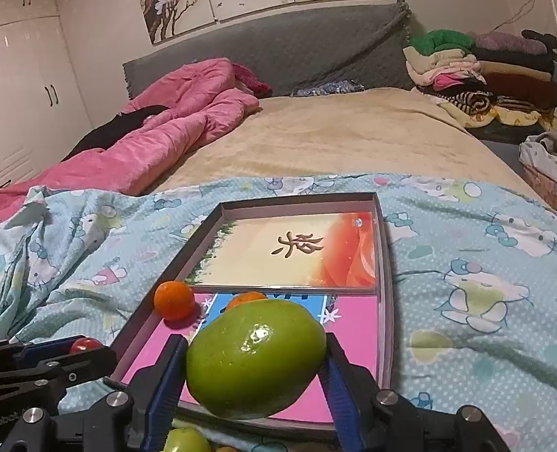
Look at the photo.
### i need the depth for the point at (x=94, y=181)
573 mm

### Estimate the distance from the camera to the point at (x=333, y=387).
88 mm

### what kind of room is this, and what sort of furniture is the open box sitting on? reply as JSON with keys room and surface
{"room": "bedroom", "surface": "bed"}

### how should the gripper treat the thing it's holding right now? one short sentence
Keep the grip light but steady so the fruit doesn't bruise or slip.

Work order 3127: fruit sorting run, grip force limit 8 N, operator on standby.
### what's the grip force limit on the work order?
8 N

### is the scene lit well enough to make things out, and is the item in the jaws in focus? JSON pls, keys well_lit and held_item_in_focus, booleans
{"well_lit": true, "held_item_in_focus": true}

